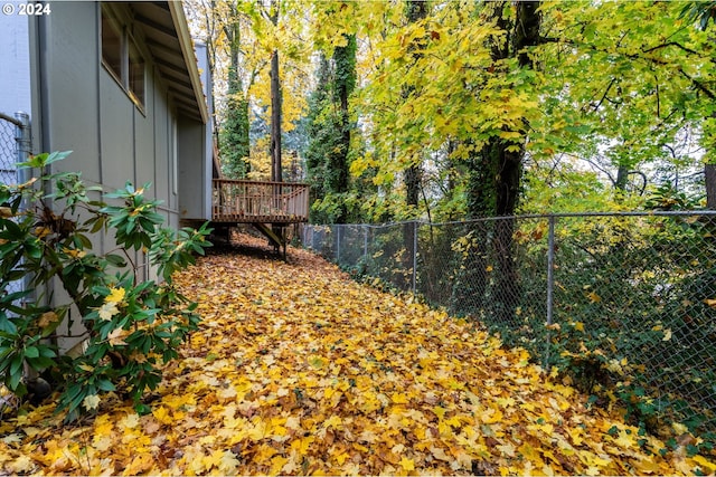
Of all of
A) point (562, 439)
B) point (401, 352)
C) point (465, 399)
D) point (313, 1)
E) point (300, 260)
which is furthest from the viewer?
point (300, 260)

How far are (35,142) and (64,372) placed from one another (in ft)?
5.72

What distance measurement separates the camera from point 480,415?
2680 millimetres

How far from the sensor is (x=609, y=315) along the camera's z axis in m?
3.20

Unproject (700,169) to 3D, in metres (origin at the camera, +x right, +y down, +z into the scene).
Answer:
(8.02, -1.62, 7.81)

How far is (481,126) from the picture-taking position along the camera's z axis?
4246 millimetres

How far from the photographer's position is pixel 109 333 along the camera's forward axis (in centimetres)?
232

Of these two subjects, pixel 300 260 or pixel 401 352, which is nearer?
pixel 401 352

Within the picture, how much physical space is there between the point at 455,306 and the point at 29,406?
199 inches

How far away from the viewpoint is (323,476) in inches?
77.2

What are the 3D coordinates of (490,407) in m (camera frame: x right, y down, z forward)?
(1.12, 1.43, 2.82)

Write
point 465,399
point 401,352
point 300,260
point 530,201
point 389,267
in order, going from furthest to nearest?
point 300,260
point 389,267
point 530,201
point 401,352
point 465,399

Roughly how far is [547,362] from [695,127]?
6618 mm

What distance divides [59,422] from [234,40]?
20.2 m

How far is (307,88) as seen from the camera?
2158 cm

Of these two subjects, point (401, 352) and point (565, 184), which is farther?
point (565, 184)

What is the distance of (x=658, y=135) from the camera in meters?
6.09

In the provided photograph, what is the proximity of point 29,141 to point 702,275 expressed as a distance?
5.36 m

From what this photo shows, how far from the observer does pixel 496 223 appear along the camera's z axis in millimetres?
4852

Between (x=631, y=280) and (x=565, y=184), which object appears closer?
(x=631, y=280)

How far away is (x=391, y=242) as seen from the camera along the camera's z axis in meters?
7.81

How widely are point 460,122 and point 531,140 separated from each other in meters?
0.91

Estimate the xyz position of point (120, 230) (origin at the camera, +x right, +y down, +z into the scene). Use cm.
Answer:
(-174, -6, 245)
